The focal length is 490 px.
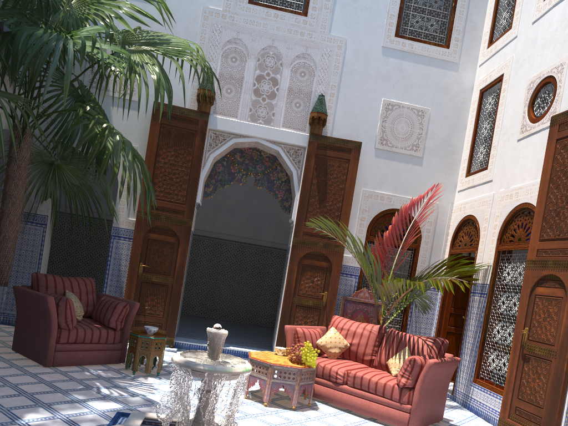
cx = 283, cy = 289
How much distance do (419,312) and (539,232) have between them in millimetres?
1979

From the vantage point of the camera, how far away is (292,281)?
17.3 feet

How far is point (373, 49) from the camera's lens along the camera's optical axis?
5344 millimetres

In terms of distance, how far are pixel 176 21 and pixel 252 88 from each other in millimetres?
1030

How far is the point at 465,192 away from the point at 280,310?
2393mm

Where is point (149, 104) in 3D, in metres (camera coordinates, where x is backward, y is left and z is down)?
(-5.10, 1.41, -1.95)

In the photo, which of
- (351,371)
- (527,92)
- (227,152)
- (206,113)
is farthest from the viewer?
(227,152)

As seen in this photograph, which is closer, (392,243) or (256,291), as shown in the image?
(392,243)

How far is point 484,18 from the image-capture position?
5.47m

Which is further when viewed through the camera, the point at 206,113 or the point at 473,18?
the point at 473,18

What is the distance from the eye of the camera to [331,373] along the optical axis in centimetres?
389

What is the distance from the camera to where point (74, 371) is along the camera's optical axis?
12.0 ft

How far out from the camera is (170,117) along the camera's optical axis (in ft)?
12.7

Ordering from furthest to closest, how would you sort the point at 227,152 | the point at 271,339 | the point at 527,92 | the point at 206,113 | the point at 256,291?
the point at 256,291 > the point at 271,339 > the point at 227,152 > the point at 206,113 > the point at 527,92

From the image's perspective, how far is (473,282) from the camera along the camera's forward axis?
481 centimetres

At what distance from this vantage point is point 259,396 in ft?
12.6

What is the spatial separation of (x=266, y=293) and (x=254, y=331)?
112cm

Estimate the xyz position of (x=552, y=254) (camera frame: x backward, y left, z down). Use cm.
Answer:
(-357, -197, -26)

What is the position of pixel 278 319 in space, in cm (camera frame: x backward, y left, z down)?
(-540, 6, 33)

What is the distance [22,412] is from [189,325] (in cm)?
409

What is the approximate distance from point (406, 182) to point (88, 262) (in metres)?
5.11

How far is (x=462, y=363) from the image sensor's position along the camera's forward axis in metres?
4.79

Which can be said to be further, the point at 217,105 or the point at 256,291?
the point at 256,291
